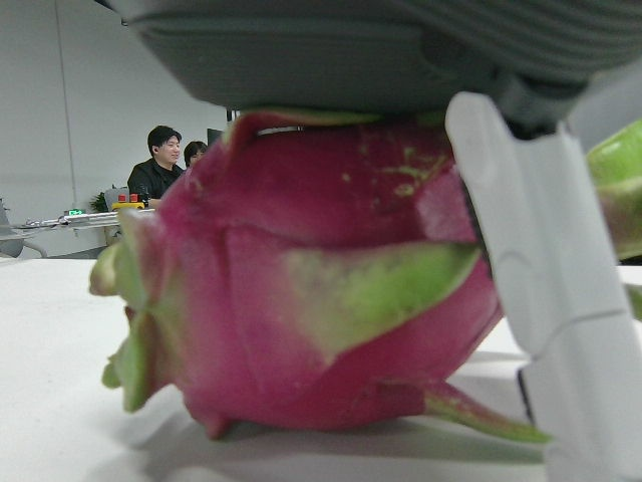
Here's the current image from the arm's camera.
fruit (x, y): (321, 272)
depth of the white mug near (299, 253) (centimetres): not found
